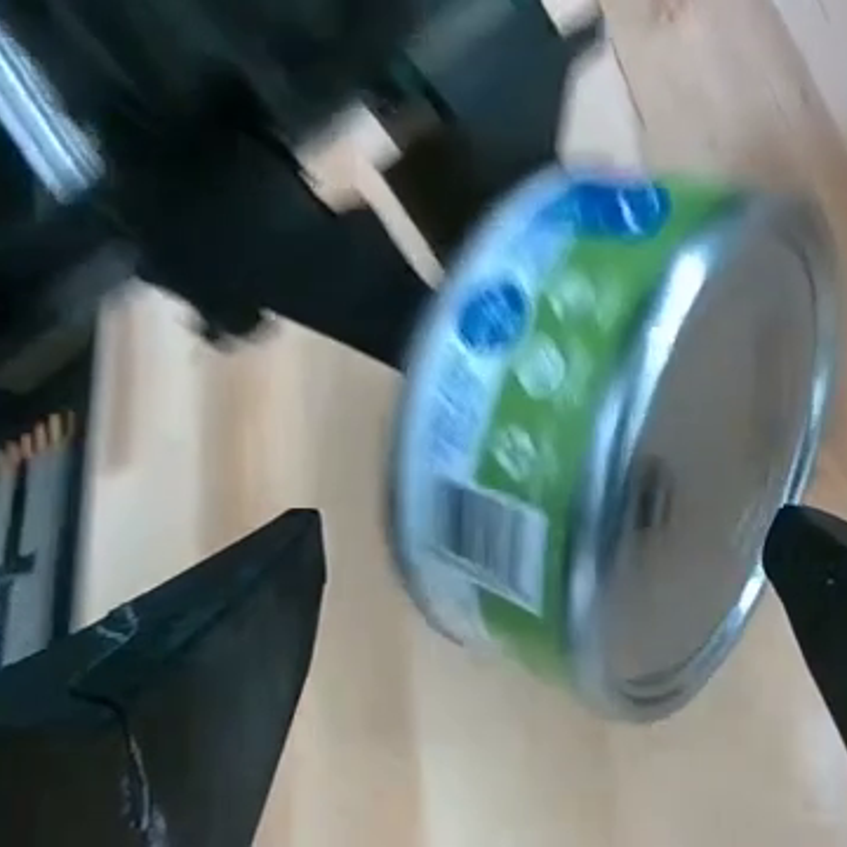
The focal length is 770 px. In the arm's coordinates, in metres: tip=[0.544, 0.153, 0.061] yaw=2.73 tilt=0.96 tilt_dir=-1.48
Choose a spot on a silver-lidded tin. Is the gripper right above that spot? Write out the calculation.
Silver-lidded tin: at (624, 354)
Spot straight below the gripper: (571, 547)
Gap right in the picture: about 0.021 m
Gap up in the picture: about 0.015 m
Picture right, in the arm's axes = (cos(yaw), sin(yaw)) = (cos(2.73), sin(2.73)) = (-0.916, 0.400)
Picture up, in the arm's axes = (-sin(yaw), cos(yaw)) = (-0.400, -0.916)
Move = gap right * picture right + gap up * picture up = 0.021 * (-0.916, 0.400) + 0.015 * (-0.400, -0.916) = (-0.025, -0.005) m
Target = tip + move = (0.544, 0.153) + (-0.025, -0.005) = (0.519, 0.148) m
Distance to move = sqrt((-0.025)^2 + (-0.005)^2) = 0.025 m
Lined up (within 0.02 m)? 0.025 >= 0.02, so no
